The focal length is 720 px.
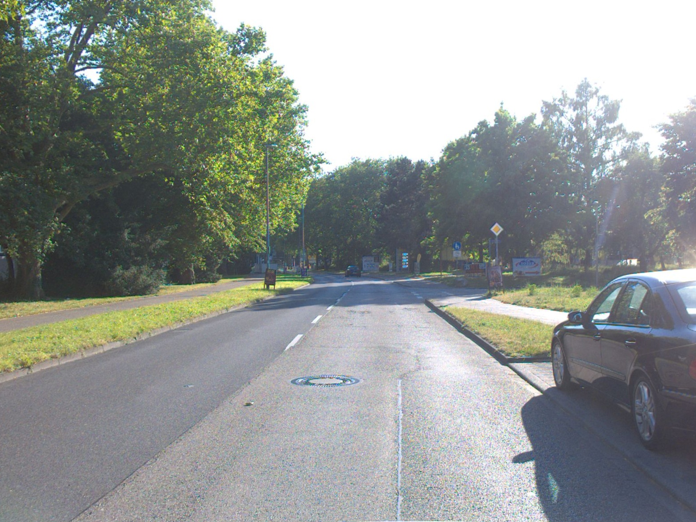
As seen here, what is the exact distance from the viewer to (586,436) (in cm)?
661

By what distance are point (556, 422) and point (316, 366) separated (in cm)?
482

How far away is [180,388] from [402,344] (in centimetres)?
555

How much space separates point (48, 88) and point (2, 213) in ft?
19.1

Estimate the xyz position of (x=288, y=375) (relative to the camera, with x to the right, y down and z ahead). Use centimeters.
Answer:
(-84, 155, 1026)

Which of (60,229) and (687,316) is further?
(60,229)

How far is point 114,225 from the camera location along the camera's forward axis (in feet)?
126

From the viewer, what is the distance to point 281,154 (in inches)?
2107

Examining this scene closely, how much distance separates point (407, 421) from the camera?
7323 mm

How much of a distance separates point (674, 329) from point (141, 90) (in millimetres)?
26956

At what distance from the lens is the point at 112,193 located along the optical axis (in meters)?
37.6

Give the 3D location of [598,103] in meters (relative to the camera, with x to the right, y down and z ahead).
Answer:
(24.54, -14.65, 69.18)

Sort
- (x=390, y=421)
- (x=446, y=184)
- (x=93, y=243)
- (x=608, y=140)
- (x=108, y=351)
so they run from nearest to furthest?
1. (x=390, y=421)
2. (x=108, y=351)
3. (x=93, y=243)
4. (x=446, y=184)
5. (x=608, y=140)

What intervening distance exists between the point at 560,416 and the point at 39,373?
8.40m

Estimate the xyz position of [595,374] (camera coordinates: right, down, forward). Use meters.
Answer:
(3.13, 1.37, 8.97)

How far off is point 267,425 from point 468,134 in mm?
53498

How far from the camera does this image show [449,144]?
6822 centimetres

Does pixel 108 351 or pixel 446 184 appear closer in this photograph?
pixel 108 351

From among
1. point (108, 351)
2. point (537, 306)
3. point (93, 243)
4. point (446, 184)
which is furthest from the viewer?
point (446, 184)

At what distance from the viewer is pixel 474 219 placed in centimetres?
5366

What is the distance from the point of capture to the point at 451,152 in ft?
187

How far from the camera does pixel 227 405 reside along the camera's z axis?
26.7 ft

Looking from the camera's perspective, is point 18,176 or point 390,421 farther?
point 18,176
